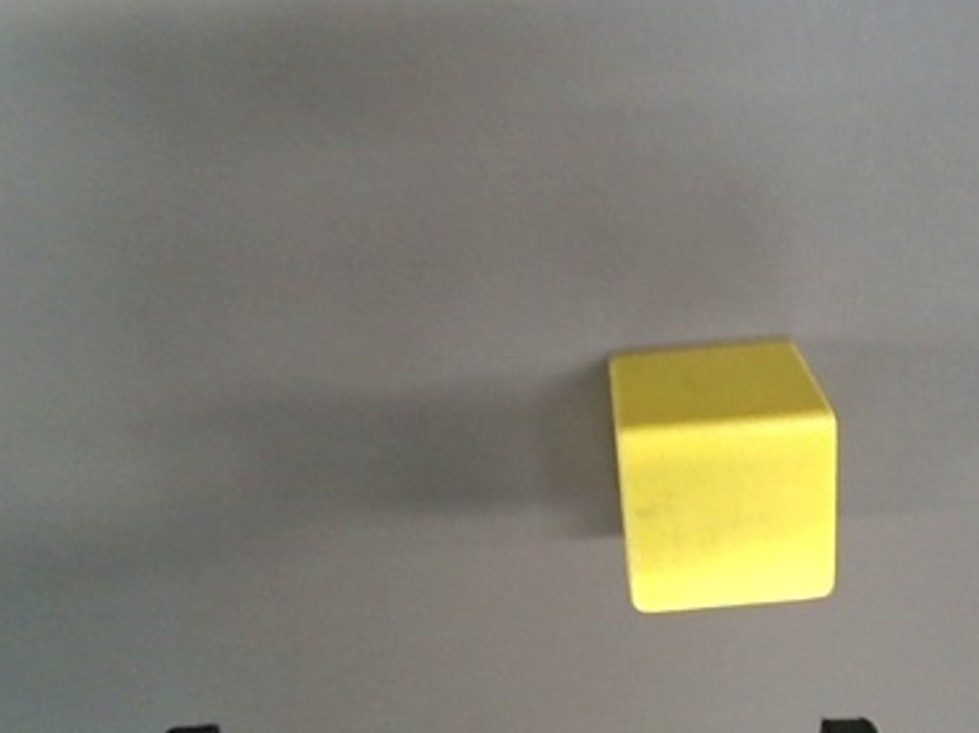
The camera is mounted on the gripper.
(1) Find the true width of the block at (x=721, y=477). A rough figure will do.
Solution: 0.05m
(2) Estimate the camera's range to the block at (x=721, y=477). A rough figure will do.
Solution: 0.22m
